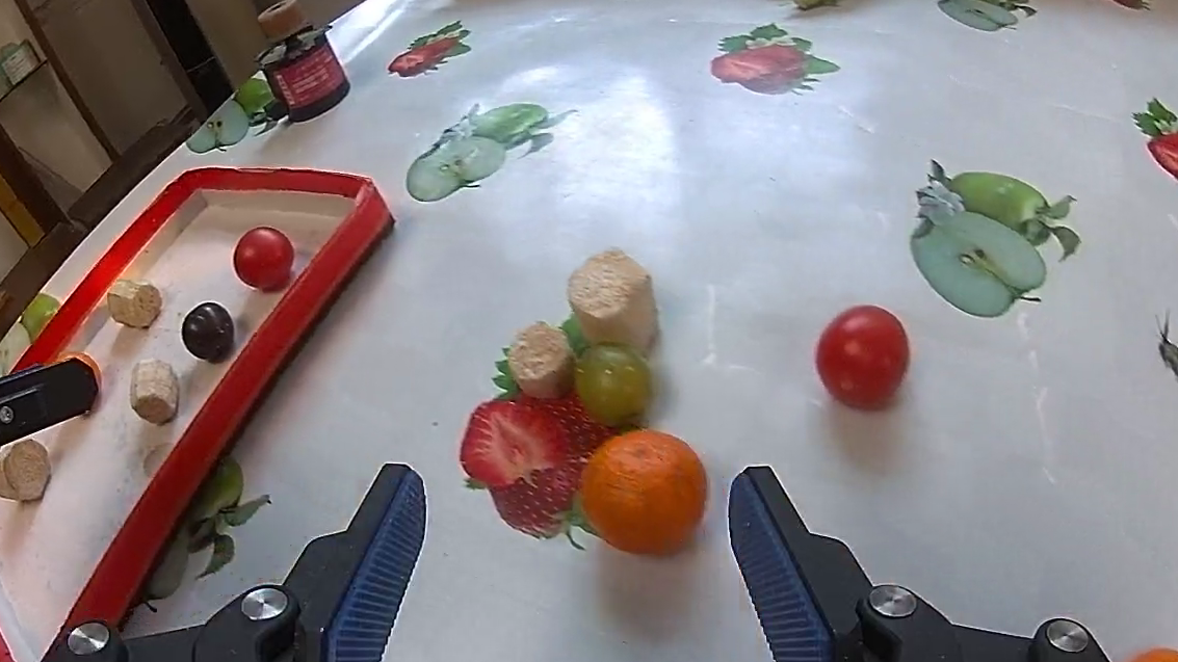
If a laser pointer's dot moved from the dark round fruit seen at (206, 331) to the tan chunk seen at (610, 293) on a screen displaying this picture, would it travel left or right?
A) left B) right
B) right
Which of the tomato seen at (865, 344) or the tan chunk would come nearer the other if slid leftward in the camera's view?
A) the tan chunk B) the tomato
B) the tomato
Were the tomato seen at (865, 344) exchanged with an item placed at the very middle of the picture, in which direction, left or right, would the tomato seen at (865, 344) be carried?
A) left B) right
A) left
If the picture were rotated 90 degrees clockwise, would the dark round fruit seen at (206, 331) appear below or above the orange seen at (646, 480)?
A) below B) above
B) above
First claim: the dark round fruit seen at (206, 331) is nearer the camera than the tomato seen at (865, 344). Second claim: the tomato seen at (865, 344) is nearer the camera than the dark round fruit seen at (206, 331). Which is true, the second claim or the first claim?
A) the first claim B) the second claim
B) the second claim
If this photo were printed on thin paper and viewed from the printed side, on which side would the tray seen at (62, 560) be: left or right?
A) left B) right
A) left
